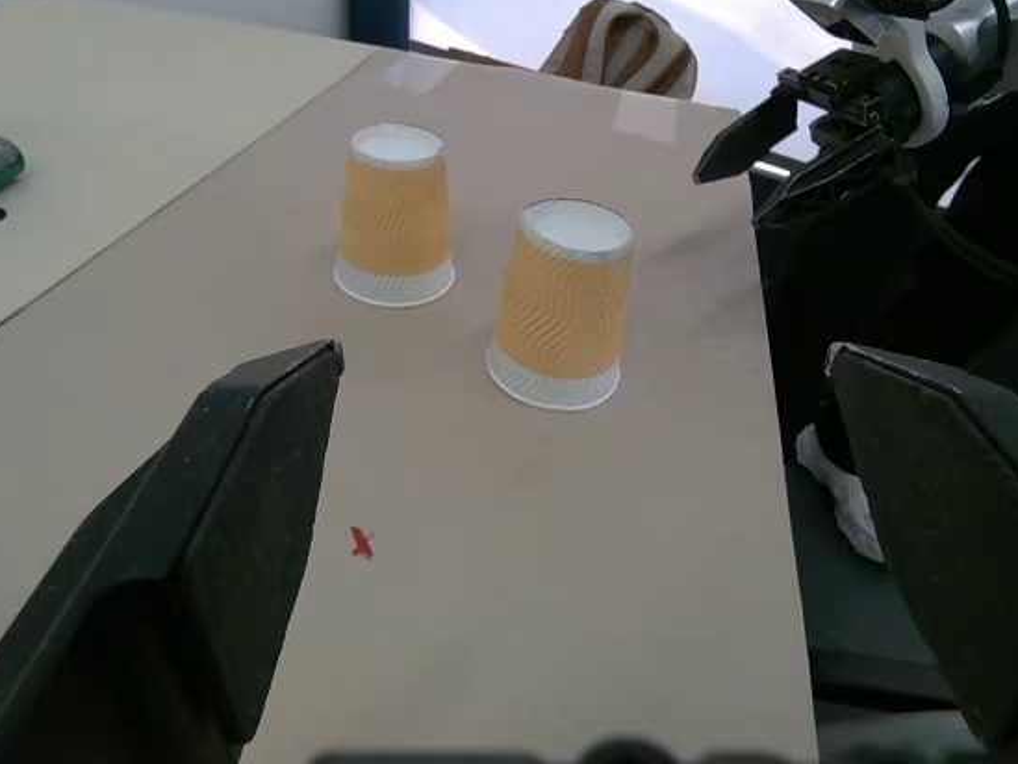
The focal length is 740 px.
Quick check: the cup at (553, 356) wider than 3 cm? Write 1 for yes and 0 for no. 1
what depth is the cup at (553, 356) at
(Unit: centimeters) 34.3 cm.
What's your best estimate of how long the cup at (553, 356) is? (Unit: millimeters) 100 mm.
